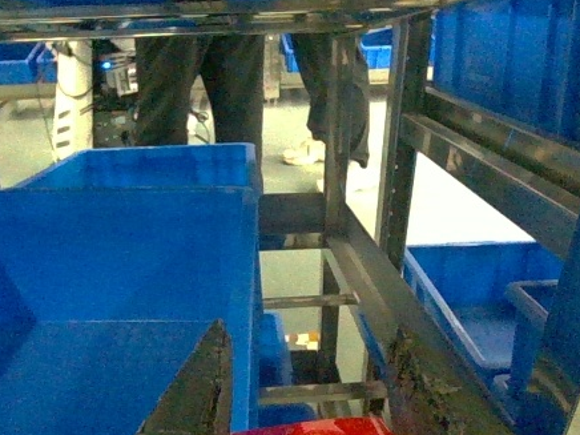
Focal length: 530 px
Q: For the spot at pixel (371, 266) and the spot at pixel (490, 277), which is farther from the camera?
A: the spot at pixel (490, 277)
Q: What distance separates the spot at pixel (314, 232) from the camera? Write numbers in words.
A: one hundred one centimetres
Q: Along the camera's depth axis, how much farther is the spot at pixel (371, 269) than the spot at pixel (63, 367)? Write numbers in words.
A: twenty-eight centimetres
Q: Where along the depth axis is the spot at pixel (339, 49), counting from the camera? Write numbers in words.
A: ninety-one centimetres
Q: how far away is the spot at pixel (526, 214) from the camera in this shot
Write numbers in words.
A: fifty-three centimetres
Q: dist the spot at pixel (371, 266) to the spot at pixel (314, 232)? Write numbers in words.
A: twenty-one centimetres
